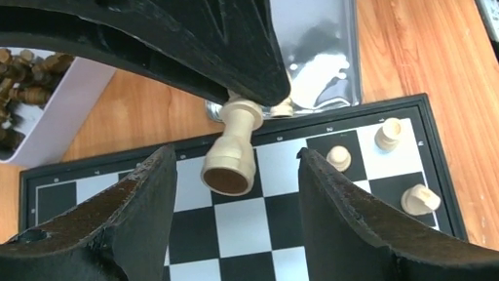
Question: How close are the fingertips to the board @ <235, 274>, distance-wise?
(A) 24 centimetres (B) 16 centimetres
Answer: (B) 16 centimetres

